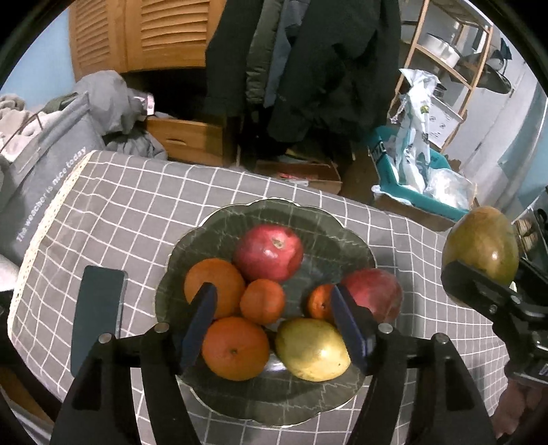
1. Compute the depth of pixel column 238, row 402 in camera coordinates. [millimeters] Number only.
165
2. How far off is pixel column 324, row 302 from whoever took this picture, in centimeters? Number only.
19.7
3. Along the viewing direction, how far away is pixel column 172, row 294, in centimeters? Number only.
19.0
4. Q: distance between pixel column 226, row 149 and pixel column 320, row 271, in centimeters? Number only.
60.9
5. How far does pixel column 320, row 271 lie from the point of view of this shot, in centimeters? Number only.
26.1
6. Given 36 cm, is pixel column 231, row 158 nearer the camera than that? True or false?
False.
